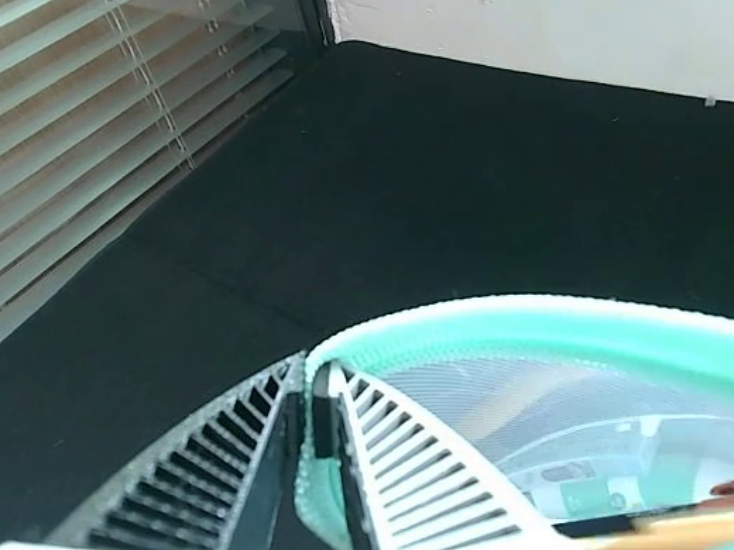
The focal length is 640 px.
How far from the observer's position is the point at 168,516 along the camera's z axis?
0.088 meters

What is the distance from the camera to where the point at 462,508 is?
0.281ft

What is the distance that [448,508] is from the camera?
8.6 cm

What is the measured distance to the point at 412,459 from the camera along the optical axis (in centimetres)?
9.4

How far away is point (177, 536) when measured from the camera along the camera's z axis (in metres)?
0.086

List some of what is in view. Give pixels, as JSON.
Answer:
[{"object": "orange pen", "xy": [682, 521]}]

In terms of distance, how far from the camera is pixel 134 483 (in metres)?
0.088

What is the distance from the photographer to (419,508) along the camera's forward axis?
0.086 m

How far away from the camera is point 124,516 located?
0.277 feet
